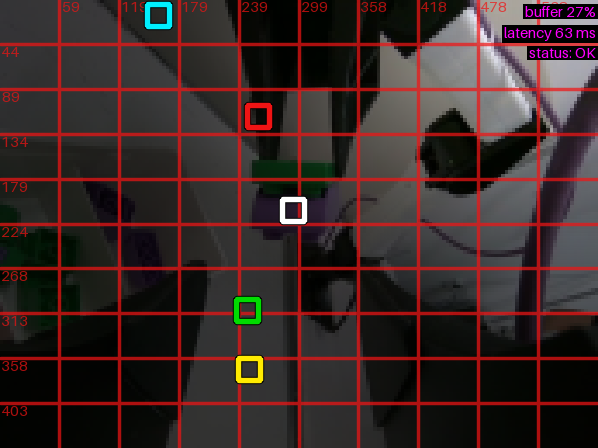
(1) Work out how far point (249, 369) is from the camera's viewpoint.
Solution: 48.0 centimeters
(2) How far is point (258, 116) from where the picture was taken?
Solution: 17.2 centimeters
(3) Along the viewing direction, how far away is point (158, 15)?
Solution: 63.9 centimeters
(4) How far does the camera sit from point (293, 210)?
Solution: 14.9 centimeters
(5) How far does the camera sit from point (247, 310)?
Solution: 52.8 centimeters
